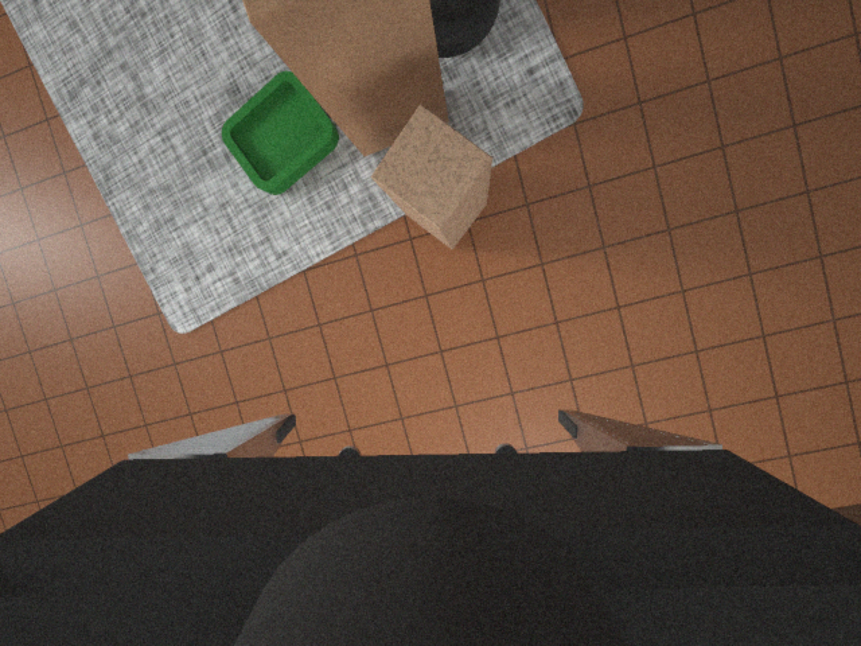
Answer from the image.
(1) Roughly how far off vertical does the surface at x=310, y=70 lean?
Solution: 0 degrees
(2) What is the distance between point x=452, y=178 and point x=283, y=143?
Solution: 211 mm
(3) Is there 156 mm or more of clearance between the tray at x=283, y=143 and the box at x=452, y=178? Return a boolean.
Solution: false
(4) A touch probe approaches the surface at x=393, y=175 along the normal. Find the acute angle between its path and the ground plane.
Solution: 90 degrees
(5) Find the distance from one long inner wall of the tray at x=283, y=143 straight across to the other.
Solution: 58 mm
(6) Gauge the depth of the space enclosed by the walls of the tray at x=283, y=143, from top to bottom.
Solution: 8 mm
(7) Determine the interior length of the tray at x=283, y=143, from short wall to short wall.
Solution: 73 mm
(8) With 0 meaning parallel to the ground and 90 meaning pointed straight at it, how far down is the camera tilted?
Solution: 81 degrees
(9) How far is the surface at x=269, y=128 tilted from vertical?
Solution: 90 degrees
